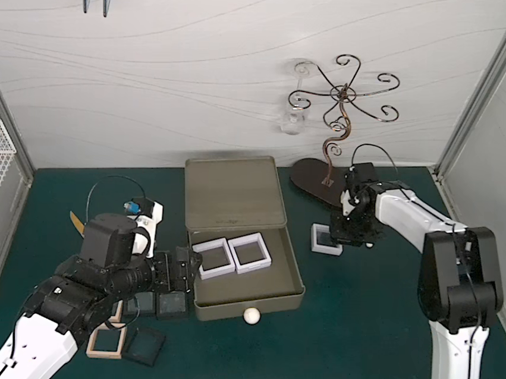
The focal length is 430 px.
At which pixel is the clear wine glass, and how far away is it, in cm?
(300, 70), 97.4 cm
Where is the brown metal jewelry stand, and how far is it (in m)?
(324, 181), 1.187 m
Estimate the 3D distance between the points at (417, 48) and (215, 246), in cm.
65.0
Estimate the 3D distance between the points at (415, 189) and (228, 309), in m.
0.72
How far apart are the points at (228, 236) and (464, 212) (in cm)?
73.5
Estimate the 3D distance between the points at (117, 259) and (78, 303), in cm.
7.9
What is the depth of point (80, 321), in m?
0.50
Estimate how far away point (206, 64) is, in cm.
99.6
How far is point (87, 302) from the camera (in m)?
0.52
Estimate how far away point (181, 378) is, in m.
0.88
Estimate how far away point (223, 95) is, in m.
1.10
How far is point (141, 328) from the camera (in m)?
0.92
